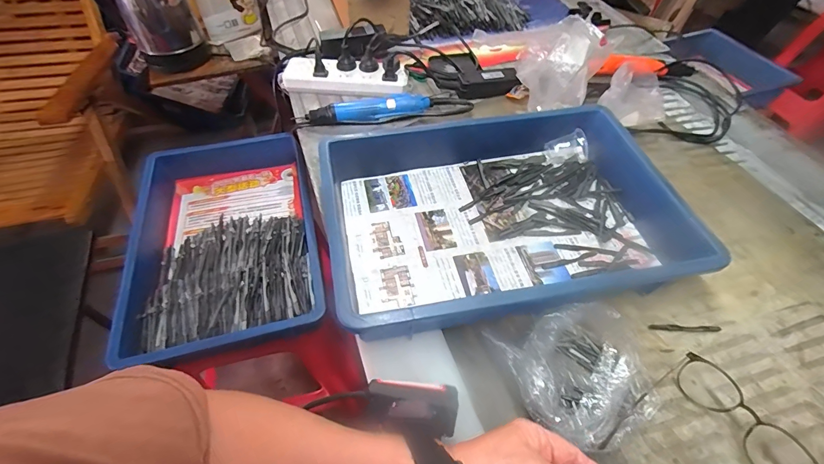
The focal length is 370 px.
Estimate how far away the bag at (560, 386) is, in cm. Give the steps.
Endpoints: (544, 315), (618, 448)
Real span ≈ 15.4 cm
Span in pixels = sqrt((618 - 544)^2 + (448 - 315)^2) = 152 px
Distance from the camera = focal length * real span / span in pixels = 370 * 15.4 / 152 = 37.5 cm
